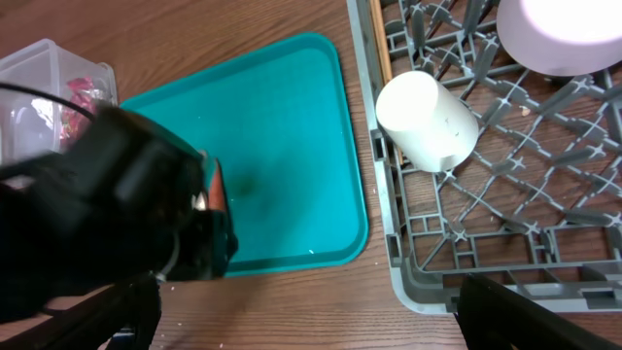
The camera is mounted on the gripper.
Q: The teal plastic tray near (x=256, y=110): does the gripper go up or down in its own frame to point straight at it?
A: down
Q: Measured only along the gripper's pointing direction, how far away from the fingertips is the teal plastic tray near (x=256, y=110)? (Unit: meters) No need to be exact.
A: 0.38
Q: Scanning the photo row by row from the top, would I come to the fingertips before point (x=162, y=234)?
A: no
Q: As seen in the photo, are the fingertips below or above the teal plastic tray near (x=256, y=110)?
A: below
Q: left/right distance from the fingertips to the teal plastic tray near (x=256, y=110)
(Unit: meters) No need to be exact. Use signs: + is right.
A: -0.08
